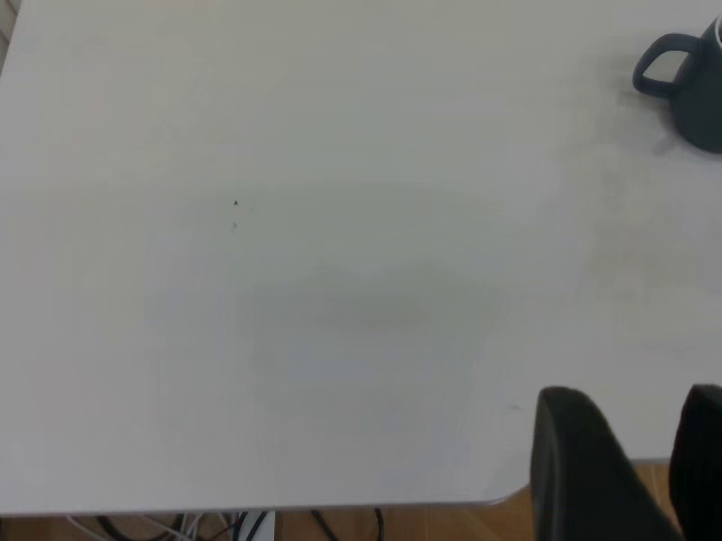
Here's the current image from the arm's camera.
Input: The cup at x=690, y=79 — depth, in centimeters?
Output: Depth: 52.8 cm.
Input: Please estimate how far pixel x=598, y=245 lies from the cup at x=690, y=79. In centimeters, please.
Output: Somewhere around 14.3 cm.
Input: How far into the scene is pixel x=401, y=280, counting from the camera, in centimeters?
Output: About 52.4 cm.
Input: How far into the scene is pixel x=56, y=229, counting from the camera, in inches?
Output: 21.8 in, roughly.
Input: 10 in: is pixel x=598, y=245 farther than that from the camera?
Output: yes
